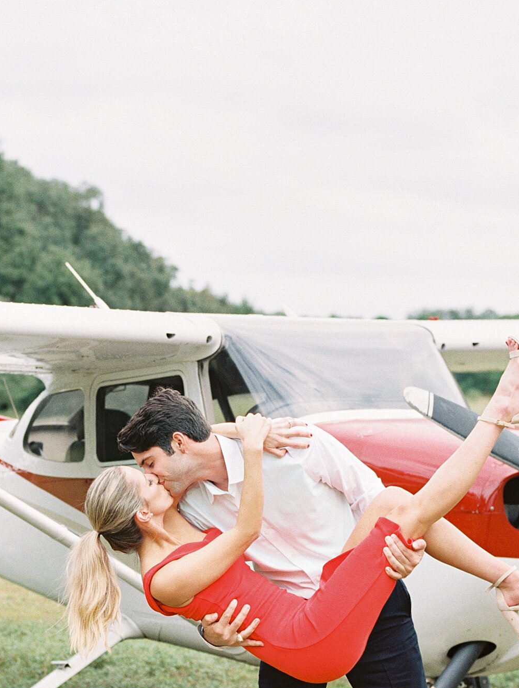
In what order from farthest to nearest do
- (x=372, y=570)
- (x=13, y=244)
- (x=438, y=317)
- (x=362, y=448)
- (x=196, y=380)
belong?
(x=13, y=244), (x=438, y=317), (x=196, y=380), (x=362, y=448), (x=372, y=570)

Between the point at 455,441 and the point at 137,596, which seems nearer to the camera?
the point at 455,441

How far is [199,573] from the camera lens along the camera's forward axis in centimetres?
329

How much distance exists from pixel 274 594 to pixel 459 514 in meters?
1.75

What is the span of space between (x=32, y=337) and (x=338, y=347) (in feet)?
4.84

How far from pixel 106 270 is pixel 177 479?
65900 millimetres

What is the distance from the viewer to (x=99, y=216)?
252 feet

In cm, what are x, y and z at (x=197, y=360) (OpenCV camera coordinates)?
(-30, 8, 601)

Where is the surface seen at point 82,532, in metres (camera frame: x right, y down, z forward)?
(-0.98, 1.04, 6.62)

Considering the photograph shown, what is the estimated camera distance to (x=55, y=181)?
252 ft

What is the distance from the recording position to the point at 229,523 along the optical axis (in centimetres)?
361

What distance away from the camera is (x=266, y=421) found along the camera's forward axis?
3.38 metres

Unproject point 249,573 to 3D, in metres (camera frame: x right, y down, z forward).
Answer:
(-0.03, 0.66, 3.46)

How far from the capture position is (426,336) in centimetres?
620

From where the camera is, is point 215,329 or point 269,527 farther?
point 215,329

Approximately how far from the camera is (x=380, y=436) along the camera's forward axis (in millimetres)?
5139

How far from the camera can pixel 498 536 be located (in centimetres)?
498

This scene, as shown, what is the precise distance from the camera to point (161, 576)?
10.9 ft

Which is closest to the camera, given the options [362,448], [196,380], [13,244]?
[362,448]

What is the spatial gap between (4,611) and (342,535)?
25.3 feet

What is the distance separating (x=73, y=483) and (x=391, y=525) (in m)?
3.60

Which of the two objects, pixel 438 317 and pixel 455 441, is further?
pixel 438 317

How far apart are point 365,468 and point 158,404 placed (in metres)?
0.70
